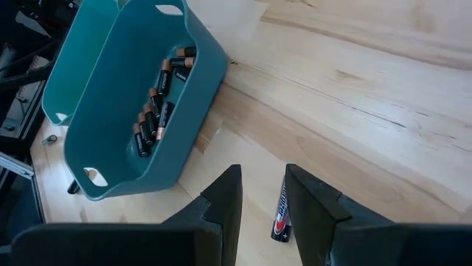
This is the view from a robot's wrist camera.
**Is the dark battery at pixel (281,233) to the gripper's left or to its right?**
right

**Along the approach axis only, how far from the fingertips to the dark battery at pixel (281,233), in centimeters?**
4.4 centimeters

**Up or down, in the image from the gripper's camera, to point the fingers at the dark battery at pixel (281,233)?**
down

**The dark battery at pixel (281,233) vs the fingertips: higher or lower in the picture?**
lower

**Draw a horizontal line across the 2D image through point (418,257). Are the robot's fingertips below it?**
no

